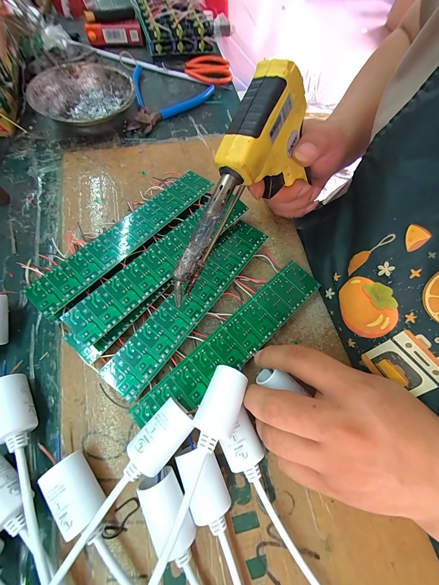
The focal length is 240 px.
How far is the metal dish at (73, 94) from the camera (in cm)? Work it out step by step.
Edge pixels: (26, 98), (134, 91)
Actual size ≈ 14.5 cm
Size in the image = √((134 - 26)² + (98 - 91)²) = 108 px
Distance from the camera = focal length · actual size / size in the image = 240 · 14.5 / 108 = 32.2 cm
